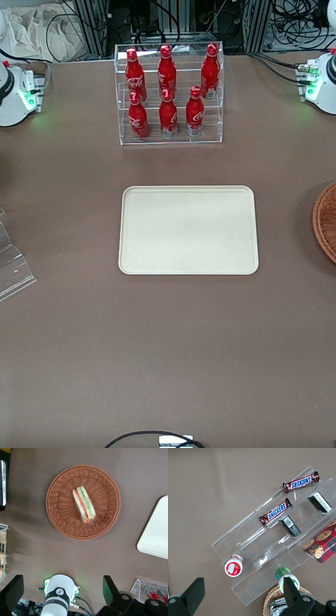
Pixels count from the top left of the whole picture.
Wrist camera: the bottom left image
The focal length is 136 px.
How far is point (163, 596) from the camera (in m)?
0.682
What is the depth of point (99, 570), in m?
0.709
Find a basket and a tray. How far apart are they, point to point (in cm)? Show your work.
Basket: pixel (63, 518), depth ≈ 60.5 cm
Tray: pixel (167, 532), depth ≈ 59.6 cm
Offset across the image ≈ 46.8 cm
Depth offset = 60.5 - 59.6 = 0.9 cm
Straight-line distance = √(offset across the image² + depth offset²) = √(46.8² + 0.9²) = 46.8 cm
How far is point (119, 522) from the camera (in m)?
0.603
